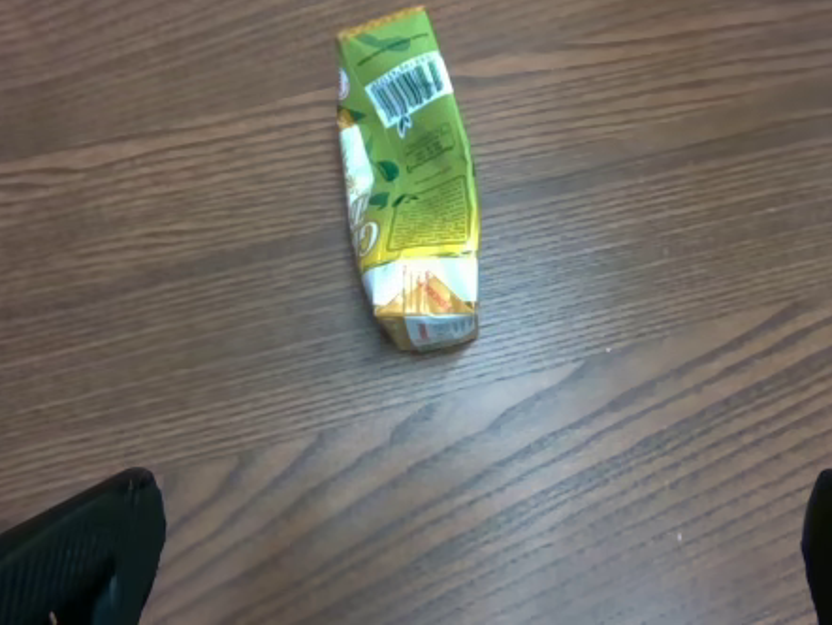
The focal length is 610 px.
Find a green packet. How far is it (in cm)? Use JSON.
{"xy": [405, 147], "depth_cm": 24.0}
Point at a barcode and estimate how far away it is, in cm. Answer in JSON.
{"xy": [415, 81], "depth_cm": 23.9}
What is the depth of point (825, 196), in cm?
30.3
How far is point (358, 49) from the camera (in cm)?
24.8
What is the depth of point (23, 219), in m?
0.280
